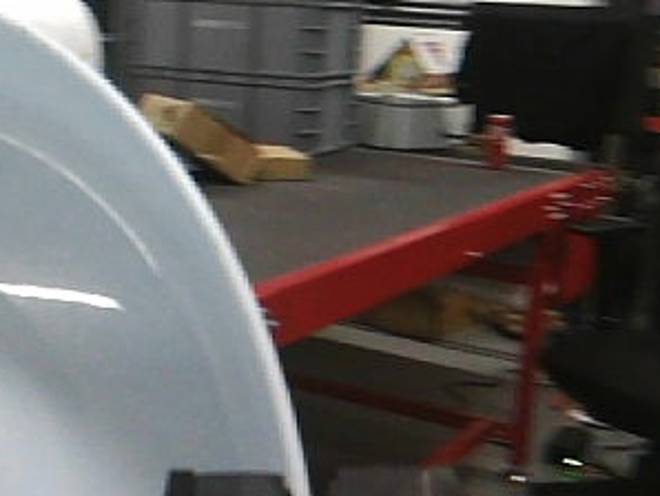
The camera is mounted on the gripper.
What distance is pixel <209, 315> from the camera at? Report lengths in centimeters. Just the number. 15.2
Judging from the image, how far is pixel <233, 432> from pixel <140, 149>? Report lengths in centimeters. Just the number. 4.1
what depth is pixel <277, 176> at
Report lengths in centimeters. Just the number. 249.4
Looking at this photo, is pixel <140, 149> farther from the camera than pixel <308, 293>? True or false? false
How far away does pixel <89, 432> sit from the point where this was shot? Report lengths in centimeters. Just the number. 16.5
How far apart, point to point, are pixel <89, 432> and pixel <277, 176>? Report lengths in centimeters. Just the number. 233.9
